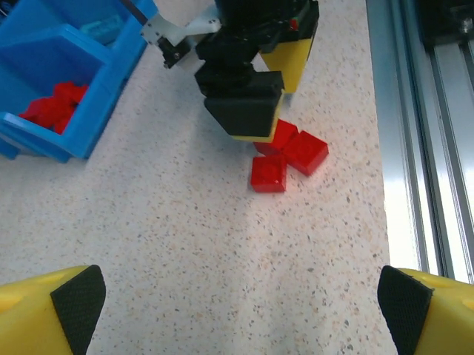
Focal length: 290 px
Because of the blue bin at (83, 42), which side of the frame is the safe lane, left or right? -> right
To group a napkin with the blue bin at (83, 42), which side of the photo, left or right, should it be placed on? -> left
